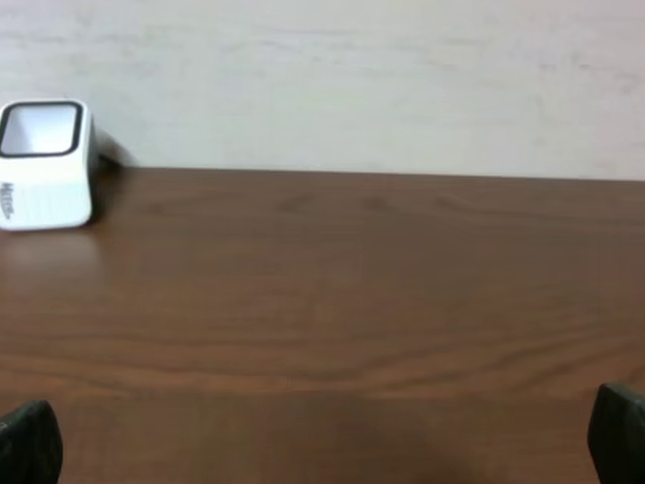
Estimate depth: the spot at pixel 549,57. (Unit: millimetres) Answer in a sentence. The estimated depth of the spot at pixel 549,57 from the camera is 558 millimeters.
Distance from camera to the spot at pixel 8,433: does it exceed 30 millimeters? Write 1 for yes and 0 for no. 1
How much distance separates the camera from the spot at pixel 581,120, in millimetres? Answer in a sentence. The estimated depth of the spot at pixel 581,120 from the camera is 592 millimeters.
How much extra depth does the spot at pixel 263,55 have over the spot at pixel 299,300, in millimetres? Answer in a sentence. The distance from the camera to the spot at pixel 263,55 exceeds that to the spot at pixel 299,300 by 155 millimeters.
